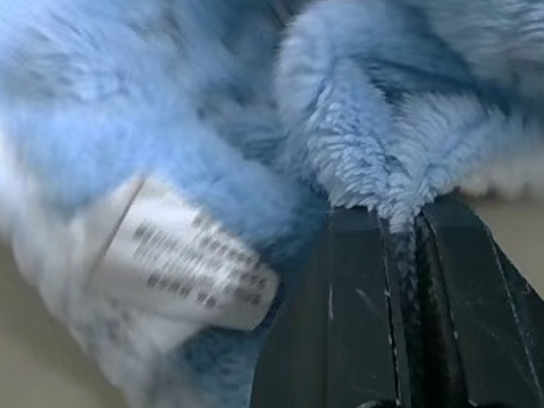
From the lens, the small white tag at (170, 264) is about 9.0 cm away.
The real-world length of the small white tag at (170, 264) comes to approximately 2.5 cm.
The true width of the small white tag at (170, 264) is 1.5 cm.
